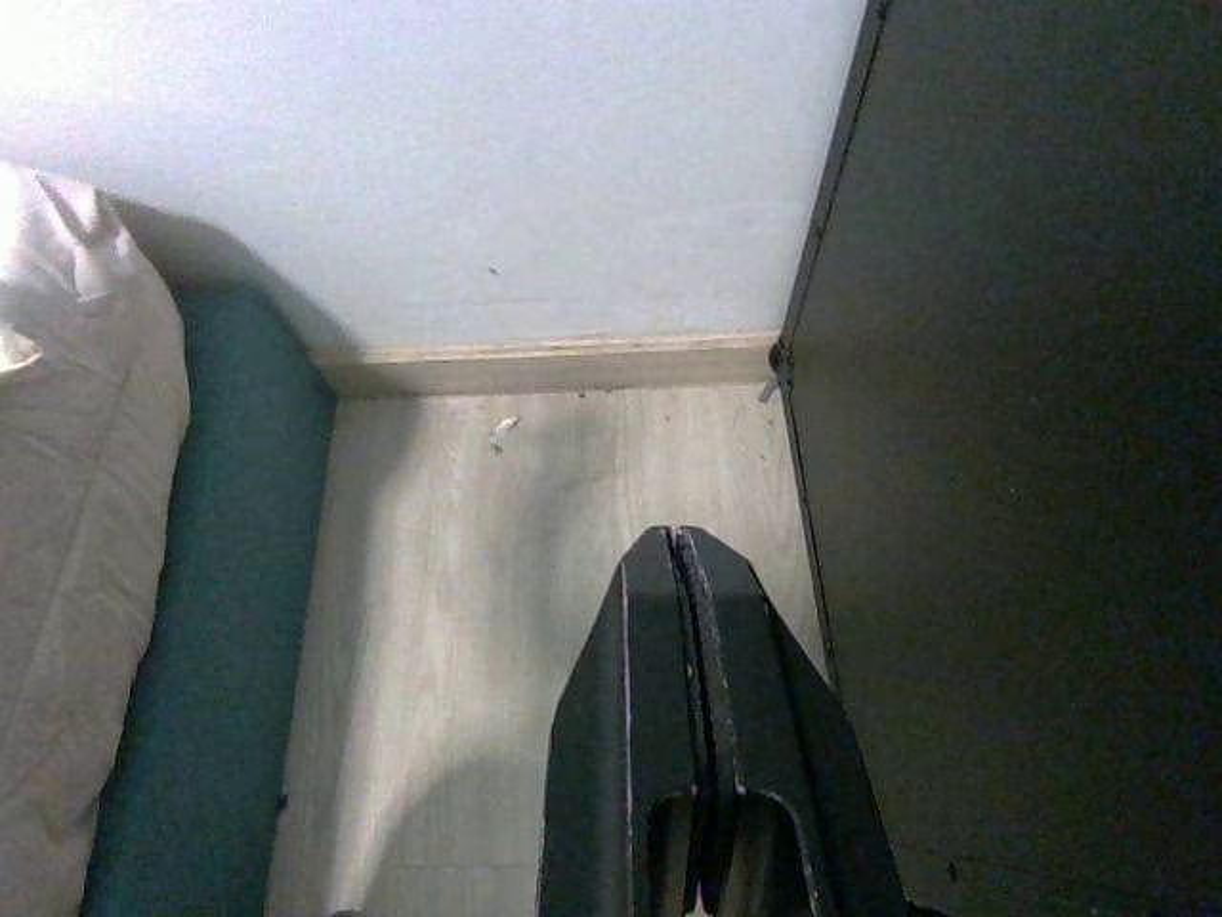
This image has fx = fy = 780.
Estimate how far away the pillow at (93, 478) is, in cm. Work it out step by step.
Real size ~ 42.0 cm
Endpoints: (93, 190), (93, 837)
Apparent size = 837 - 190 = 647 px
Depth = focal length * real size / apparent size = 780 * 42.0 / 647 = 50.6 cm
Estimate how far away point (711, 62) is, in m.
0.50
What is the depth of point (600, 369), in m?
0.82
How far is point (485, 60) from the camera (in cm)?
49.8
